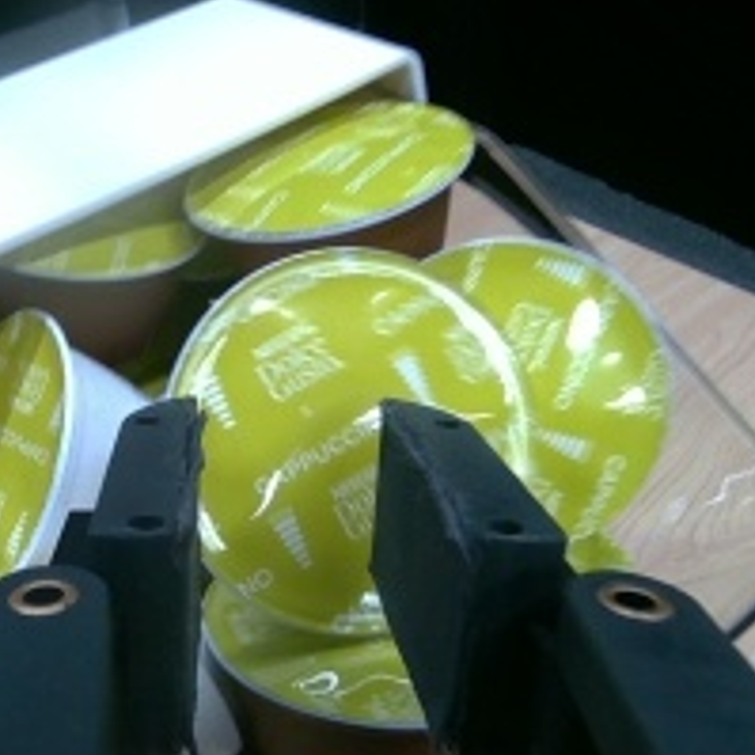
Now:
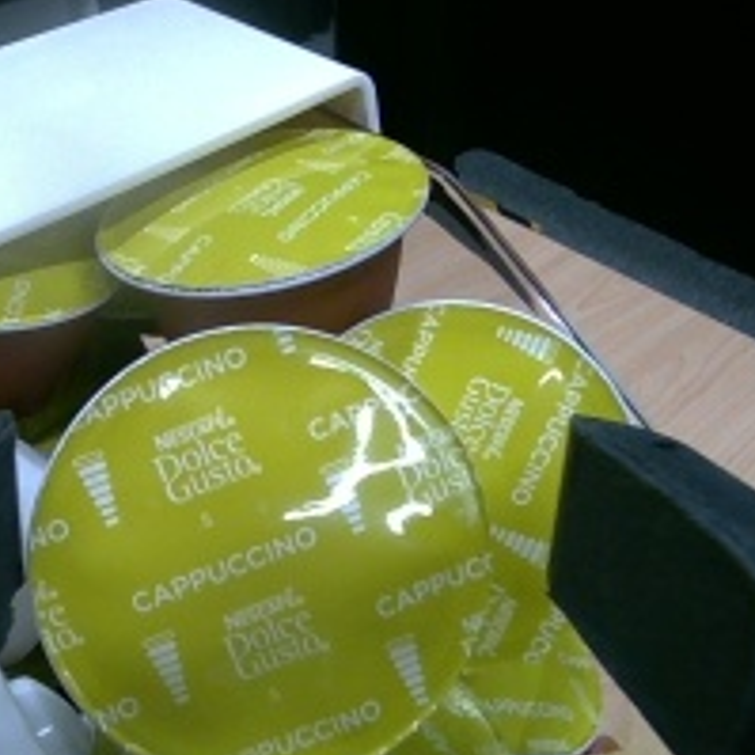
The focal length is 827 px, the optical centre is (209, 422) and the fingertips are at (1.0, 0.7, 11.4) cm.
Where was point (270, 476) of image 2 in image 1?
[352, 369]
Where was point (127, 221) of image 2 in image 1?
[210, 186]
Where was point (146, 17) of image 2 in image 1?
[212, 14]
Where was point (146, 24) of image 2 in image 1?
[213, 21]
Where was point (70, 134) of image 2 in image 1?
[157, 115]
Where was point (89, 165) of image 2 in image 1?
[179, 137]
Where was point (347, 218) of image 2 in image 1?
[404, 171]
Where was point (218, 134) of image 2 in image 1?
[287, 110]
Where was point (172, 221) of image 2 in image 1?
[251, 184]
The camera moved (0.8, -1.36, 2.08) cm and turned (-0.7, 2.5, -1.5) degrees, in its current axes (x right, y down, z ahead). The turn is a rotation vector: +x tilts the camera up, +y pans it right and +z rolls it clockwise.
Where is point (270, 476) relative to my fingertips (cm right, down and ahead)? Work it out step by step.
Same point in image 1: (352, 369)
Lens distortion: small
With the camera's turn undone = (352, 369) rotated by (0.7, -2.5, 1.5) degrees = (317, 362)
Disparity in y = 362 - 476 = -114 px
Pixels from centre = 362 - 422 = -60 px
Depth = (focal length * move down - pixels from centre * move ahead) / disparity = (827 * (-1.36) - (-60) * 2.08) / (-114) = (-1124.72 - (-124.8)) / (-114) = -999.92 / (-114) = 8.8 cm
Right of the camera = (x - centre x) * depth / focal length = (270 - 209) * 8.8 / 827 = 0.6 cm
Down from the camera = (y - centre y) * depth / focal length = (476 - 422) * 8.8 / 827 = 0.6 cm
Offset = (right, down, depth) - fingertips = (0.6, 0.6, 8.8) - (1.0, 0.7, 11.4) = (-0.4, -0.1, -2.6) cm
Would closing now pinch that exact spot? yes
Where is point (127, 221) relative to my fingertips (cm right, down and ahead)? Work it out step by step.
Same point in image 1: (210, 186)
Lens distortion: small
With the camera's turn undone = (210, 186) rotated by (0.7, -2.5, 1.5) degrees = (180, 174)
Disparity in x = 180 - 127 = 53 px
Pixels from centre = 180 - 209 = -29 px
Depth = (focal length * move right - pixels from centre * move ahead) / disparity = (827 * 0.8 - (-29) * 2.08) / 53 = (661.6 - (-60.32)) / 53 = 721.92 / 53 = 13.6 cm
Right of the camera = (x - centre x) * depth / focal length = (127 - 209) * 13.6 / 827 = -1.3 cm
Down from the camera = (y - centre y) * depth / focal length = (221 - 422) * 13.6 / 827 = -3.3 cm
Offset = (right, down, depth) - fingertips = (-1.3, -3.3, 13.6) - (1.0, 0.7, 11.4) = (-2.3, -4.0, 2.2) cm
Would closing now pinch that exact spot? no
